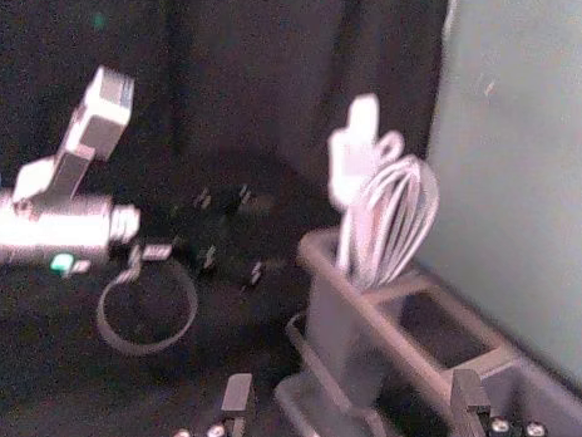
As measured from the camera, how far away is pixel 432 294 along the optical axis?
319 millimetres

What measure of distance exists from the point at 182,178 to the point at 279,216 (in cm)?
18.1

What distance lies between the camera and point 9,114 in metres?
0.74

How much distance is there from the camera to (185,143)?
873 millimetres

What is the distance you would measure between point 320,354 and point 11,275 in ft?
1.13

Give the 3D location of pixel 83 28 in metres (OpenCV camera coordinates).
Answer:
(-0.297, -0.273, 0.715)

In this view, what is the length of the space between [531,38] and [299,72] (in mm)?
391

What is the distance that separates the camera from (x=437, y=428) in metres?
0.41

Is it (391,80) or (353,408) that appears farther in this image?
(391,80)

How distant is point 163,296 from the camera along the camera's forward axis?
1.668ft

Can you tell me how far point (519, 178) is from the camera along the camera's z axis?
82.8 cm

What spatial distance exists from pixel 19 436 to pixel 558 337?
0.80 m

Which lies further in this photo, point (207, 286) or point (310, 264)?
point (207, 286)

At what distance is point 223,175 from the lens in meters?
0.82

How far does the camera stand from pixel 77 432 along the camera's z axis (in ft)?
1.26

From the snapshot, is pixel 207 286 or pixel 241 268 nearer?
pixel 241 268

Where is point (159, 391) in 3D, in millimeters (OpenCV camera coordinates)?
(-108, 143, 418)

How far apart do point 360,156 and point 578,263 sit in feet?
2.04

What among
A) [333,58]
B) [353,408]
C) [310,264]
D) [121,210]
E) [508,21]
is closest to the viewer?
[310,264]

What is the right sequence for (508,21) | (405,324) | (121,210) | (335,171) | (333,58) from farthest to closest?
(333,58)
(508,21)
(121,210)
(335,171)
(405,324)

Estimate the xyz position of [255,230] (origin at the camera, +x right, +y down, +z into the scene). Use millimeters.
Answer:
(-48, 16, 687)

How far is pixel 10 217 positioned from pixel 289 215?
0.41 meters

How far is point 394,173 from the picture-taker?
303 mm
